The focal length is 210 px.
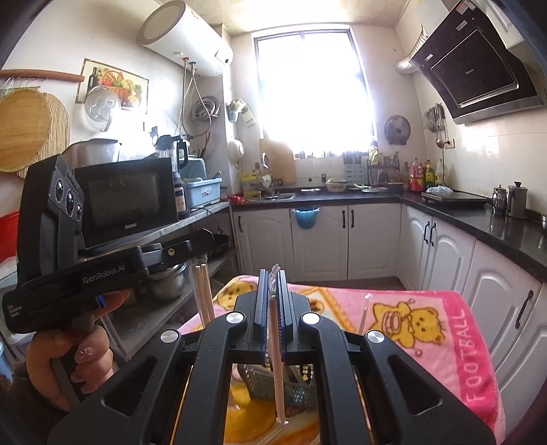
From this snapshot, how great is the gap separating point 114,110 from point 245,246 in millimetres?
1305

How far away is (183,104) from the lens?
50.89 inches

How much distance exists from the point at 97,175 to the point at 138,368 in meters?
0.682

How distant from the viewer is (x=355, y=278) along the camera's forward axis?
1.507m

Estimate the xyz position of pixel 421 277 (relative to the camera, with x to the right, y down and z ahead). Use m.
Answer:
(0.902, 0.316, 1.006)

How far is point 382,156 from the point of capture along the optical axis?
1639 millimetres

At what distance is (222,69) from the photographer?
145.5cm

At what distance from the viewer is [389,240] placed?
53.69 inches

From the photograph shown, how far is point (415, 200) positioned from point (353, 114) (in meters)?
1.143

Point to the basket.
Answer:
(273, 383)

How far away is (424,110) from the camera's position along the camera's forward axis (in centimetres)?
139.6

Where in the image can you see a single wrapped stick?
(276, 359)

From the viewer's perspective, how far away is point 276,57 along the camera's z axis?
5.856 ft

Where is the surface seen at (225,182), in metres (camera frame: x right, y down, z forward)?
(-0.403, -0.371, 1.769)

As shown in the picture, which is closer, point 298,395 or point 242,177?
point 298,395

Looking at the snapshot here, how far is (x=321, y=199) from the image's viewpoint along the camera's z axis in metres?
1.420

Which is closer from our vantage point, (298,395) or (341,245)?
(298,395)

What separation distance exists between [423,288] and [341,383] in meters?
1.301
